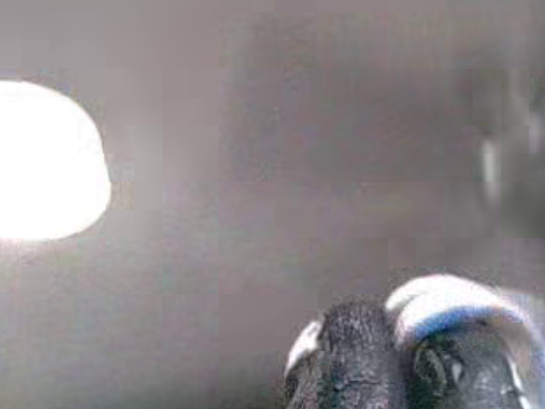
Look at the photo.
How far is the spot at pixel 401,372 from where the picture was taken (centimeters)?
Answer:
~7.6 centimeters
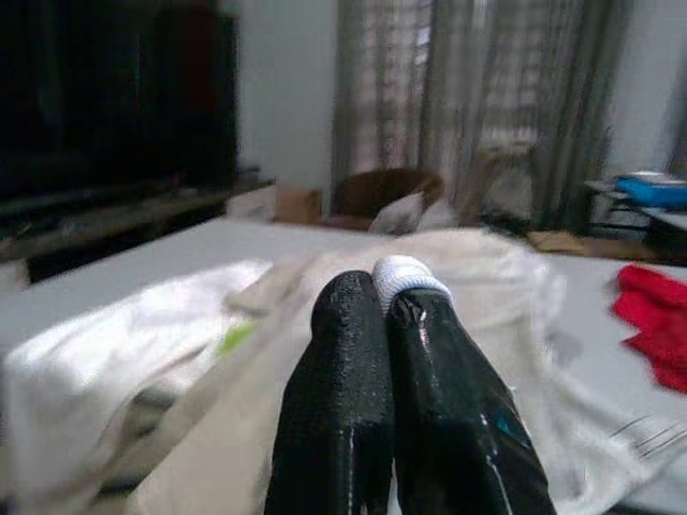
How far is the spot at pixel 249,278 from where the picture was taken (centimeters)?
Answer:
~69.2 centimeters
